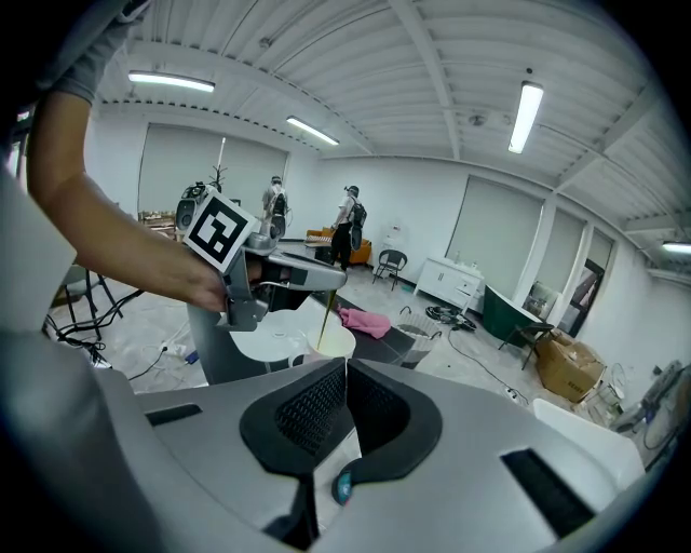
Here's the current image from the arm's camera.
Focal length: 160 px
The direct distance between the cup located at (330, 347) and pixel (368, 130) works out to 3.83 m.
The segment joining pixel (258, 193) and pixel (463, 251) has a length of 5.01 m.
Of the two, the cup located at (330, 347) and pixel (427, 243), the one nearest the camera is the cup located at (330, 347).
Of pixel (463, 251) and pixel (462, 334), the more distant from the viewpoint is pixel (463, 251).
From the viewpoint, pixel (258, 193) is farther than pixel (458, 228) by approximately 0.92 m.
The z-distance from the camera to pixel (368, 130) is 2.53 m.
